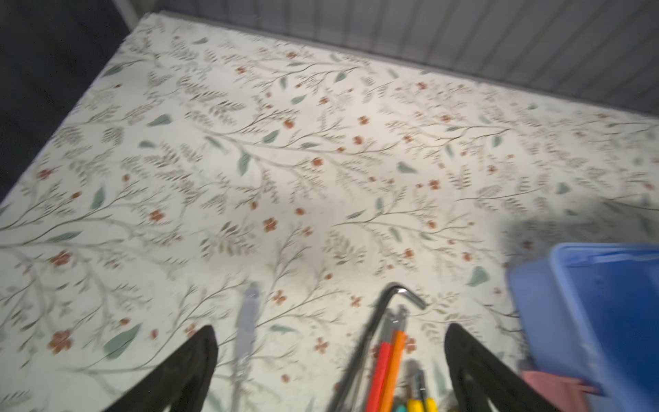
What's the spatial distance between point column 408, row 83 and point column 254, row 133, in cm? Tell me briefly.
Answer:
approx 28.8 cm
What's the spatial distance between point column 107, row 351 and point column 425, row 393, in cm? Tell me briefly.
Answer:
approx 30.0 cm
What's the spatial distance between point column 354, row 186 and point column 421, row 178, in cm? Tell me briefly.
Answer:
approx 10.2 cm
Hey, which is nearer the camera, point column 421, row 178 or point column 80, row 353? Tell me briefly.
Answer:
Point column 80, row 353, I think.
